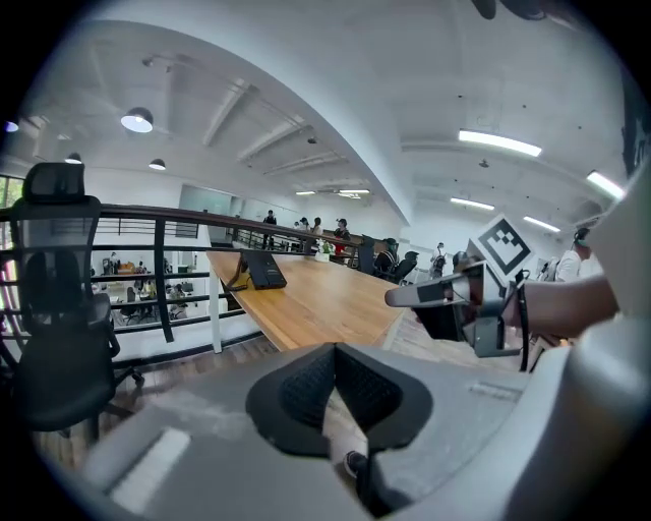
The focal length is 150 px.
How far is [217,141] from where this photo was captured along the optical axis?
4.135 meters

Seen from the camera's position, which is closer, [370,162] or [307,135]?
[370,162]

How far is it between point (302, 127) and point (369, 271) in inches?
146.47

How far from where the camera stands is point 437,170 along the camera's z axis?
3.535 metres

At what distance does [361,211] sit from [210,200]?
6775mm

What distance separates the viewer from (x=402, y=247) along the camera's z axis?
19.363 ft

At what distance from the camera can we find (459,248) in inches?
185.14

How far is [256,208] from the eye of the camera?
6834 millimetres

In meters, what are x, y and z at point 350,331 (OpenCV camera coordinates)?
(0.063, 0.181, 0.392)

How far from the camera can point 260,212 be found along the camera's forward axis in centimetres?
687.2

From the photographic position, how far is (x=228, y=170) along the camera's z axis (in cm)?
534.0

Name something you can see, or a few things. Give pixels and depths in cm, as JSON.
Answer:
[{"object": "telephone", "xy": [262, 270], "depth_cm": 56.4}]

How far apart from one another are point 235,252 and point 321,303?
832mm

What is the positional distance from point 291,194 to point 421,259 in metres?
6.811

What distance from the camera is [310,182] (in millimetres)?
6654

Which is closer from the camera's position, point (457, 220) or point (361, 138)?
point (361, 138)

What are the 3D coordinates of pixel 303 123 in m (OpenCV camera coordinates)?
(-0.547, -3.284, 2.833)

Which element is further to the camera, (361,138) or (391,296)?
(361,138)
